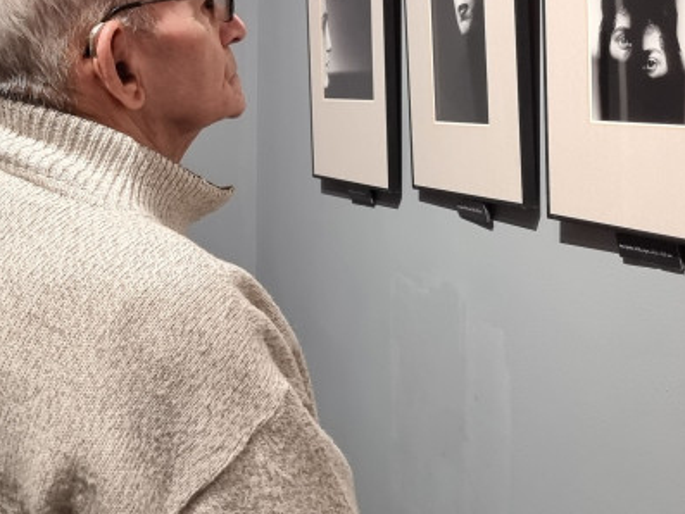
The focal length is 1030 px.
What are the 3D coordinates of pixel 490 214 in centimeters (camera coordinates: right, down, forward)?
(27, -8, 183)

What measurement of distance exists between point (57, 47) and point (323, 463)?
20.3 inches

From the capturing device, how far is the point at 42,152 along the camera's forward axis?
1.12m

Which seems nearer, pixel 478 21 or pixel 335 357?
pixel 478 21

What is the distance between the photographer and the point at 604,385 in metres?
1.53

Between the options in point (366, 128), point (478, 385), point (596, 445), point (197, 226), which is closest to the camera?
point (596, 445)

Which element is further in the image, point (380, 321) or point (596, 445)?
point (380, 321)

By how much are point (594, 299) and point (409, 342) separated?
738mm

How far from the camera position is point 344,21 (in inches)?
94.4

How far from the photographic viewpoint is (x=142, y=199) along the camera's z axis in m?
1.15

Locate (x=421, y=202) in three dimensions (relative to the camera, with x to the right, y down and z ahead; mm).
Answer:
(167, -113, 2129)

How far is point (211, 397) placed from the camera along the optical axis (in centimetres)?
97

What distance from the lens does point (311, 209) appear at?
2829 millimetres

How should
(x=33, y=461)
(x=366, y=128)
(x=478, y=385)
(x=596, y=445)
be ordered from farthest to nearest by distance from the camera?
(x=366, y=128) → (x=478, y=385) → (x=596, y=445) → (x=33, y=461)

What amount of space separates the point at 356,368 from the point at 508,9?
3.82 ft

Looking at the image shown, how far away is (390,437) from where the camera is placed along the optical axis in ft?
7.76

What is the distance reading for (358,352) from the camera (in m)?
2.54

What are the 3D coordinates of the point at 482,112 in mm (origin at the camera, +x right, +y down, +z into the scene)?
(243, -249, 1757)

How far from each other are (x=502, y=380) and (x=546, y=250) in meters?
0.29

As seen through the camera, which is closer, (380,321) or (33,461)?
(33,461)

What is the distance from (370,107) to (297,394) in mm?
1346

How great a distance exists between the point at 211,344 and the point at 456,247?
3.51ft

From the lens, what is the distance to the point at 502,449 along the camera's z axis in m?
1.85
